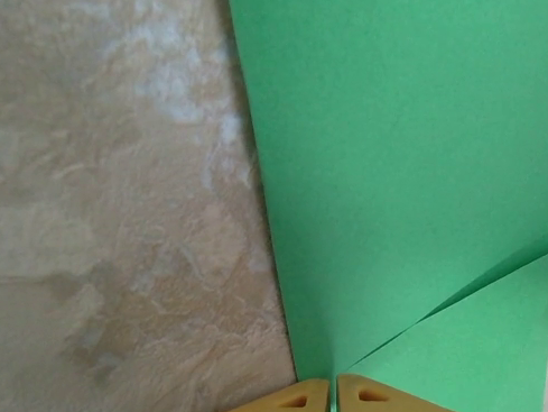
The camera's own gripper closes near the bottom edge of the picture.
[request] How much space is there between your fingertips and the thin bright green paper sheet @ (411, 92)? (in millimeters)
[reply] 64 mm.
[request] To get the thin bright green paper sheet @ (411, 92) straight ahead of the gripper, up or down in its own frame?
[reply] Up.
